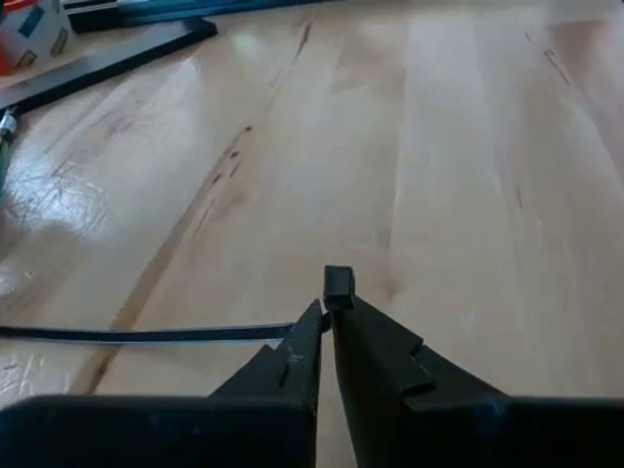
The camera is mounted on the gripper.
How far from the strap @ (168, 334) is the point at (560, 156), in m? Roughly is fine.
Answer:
0.18 metres.
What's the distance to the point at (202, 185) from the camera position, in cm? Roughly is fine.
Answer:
21 centimetres.
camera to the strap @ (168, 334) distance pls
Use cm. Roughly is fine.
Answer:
15 centimetres.
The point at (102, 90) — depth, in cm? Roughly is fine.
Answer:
33 centimetres.
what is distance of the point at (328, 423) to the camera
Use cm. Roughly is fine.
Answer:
12 centimetres.
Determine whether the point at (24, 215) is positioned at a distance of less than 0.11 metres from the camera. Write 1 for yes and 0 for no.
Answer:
0
